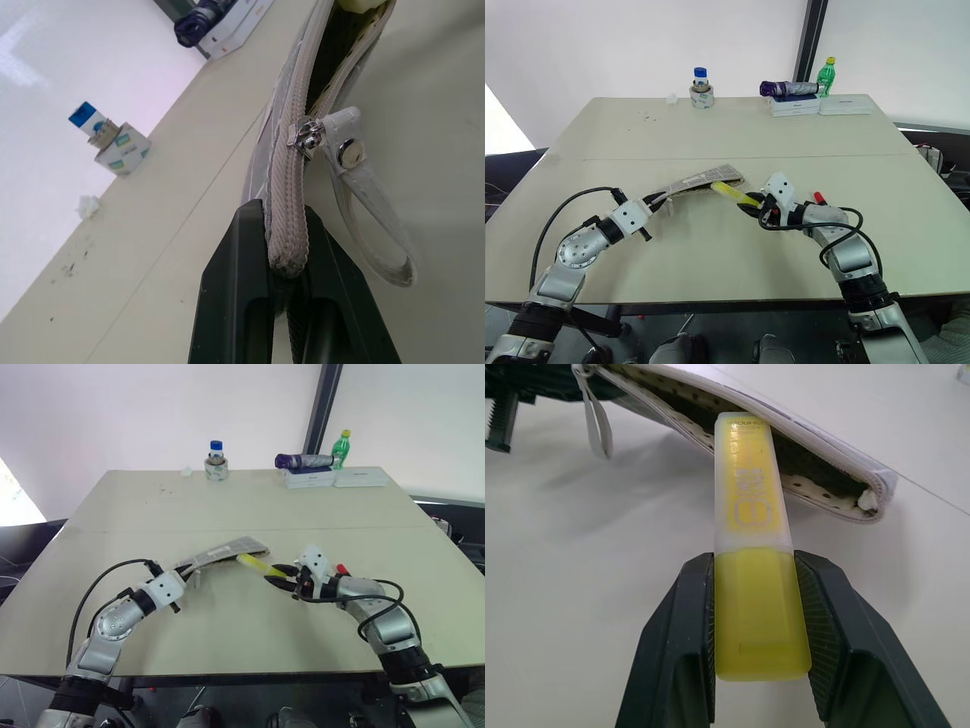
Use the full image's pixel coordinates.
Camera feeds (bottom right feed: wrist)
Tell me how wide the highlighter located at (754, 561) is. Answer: 2.4 cm
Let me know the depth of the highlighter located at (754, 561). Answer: 8.8 cm
